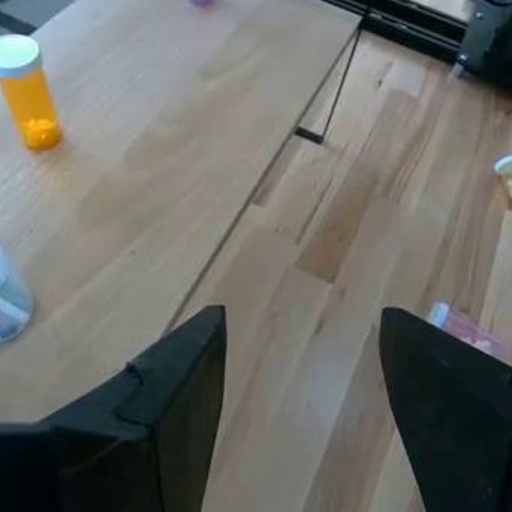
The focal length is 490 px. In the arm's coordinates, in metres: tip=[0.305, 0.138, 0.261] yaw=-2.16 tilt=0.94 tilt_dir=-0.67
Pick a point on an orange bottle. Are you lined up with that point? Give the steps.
Orange bottle: pixel (26, 95)
Going straight down, the gripper lands at: (237, 492)
Gap right in the image ≈ -0.131 m
Gap up in the image ≈ 0.163 m
Image right, in the arm's axes = (cos(yaw), sin(yaw)) = (cos(-2.16), sin(-2.16)) = (-0.556, -0.831)
Image up, in the arm's axes = (-sin(yaw), cos(yaw)) = (0.831, -0.556)
Move = gap right × image right + gap up × image up = -0.131 × (-0.556, -0.831) + 0.163 × (0.831, -0.556) = (0.208, 0.018) m
Goal = tip + move = (0.305, 0.138) + (0.208, 0.018) = (0.513, 0.156) m
Distance to move = √(0.208² + 0.018²) = 0.209 m
Lined up (within 0.02 m)? 0.209 ≥ 0.02, so no
